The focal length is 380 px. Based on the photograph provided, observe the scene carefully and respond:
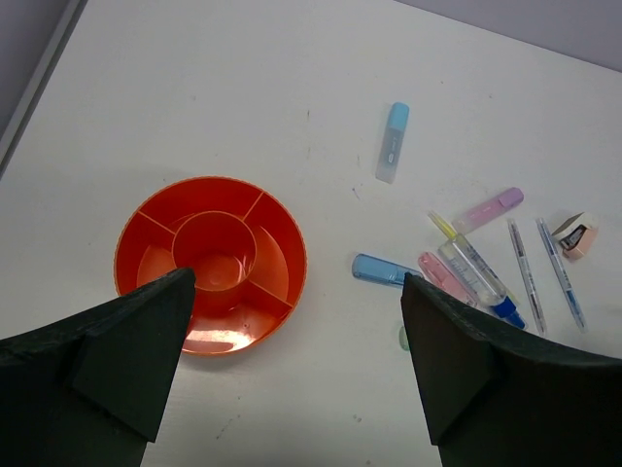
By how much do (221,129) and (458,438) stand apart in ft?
1.391

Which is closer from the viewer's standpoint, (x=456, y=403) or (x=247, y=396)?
(x=456, y=403)

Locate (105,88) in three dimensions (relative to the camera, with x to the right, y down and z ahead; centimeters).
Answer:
(-23.6, -17.1, 43.4)

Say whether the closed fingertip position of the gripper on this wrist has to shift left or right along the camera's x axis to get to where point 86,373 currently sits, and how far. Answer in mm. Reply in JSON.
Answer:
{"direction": "left", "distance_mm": 41}

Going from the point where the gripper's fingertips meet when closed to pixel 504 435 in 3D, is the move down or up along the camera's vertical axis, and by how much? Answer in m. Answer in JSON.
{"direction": "down", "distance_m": 0.021}

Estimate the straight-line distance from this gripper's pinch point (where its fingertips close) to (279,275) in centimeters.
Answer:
23.3

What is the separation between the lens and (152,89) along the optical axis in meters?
0.448

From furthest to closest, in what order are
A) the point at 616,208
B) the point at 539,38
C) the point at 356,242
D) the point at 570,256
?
1. the point at 539,38
2. the point at 616,208
3. the point at 570,256
4. the point at 356,242

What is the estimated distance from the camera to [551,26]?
2.026ft

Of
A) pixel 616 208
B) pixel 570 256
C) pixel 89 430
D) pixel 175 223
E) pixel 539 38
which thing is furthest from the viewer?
pixel 539 38

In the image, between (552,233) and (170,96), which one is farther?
(552,233)

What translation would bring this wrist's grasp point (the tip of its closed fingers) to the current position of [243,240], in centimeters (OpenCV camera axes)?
(-5.0, -1.3, 16.9)

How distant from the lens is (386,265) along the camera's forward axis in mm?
426

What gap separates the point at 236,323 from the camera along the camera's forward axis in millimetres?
368

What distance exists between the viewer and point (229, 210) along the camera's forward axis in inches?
13.77

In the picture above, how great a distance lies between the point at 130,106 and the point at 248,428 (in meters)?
0.368

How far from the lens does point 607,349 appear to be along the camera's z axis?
1.544 ft

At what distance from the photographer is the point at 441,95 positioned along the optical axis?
0.555m

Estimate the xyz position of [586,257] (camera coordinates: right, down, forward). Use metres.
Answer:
(0.375, 0.028, 0.513)

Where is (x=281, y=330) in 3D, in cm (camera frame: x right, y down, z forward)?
(-3.0, 9.5, 38.8)

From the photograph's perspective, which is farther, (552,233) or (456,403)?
(552,233)

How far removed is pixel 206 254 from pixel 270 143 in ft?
0.554

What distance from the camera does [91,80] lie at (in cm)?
43.4

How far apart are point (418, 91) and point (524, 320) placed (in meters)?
0.337

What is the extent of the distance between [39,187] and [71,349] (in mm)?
387

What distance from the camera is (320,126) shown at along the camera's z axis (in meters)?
0.485

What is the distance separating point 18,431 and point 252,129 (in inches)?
16.87
